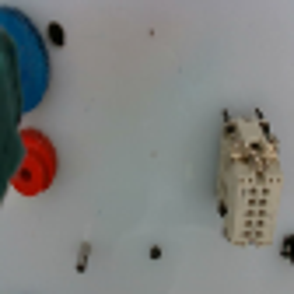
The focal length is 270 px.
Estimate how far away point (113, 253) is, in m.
0.382
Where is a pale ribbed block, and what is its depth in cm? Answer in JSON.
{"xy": [246, 180], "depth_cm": 23.9}
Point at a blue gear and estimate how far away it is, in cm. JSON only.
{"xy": [26, 68], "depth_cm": 30.6}
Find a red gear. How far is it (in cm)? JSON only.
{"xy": [33, 162], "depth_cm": 32.3}
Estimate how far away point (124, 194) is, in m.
0.343
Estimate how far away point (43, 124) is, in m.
0.324
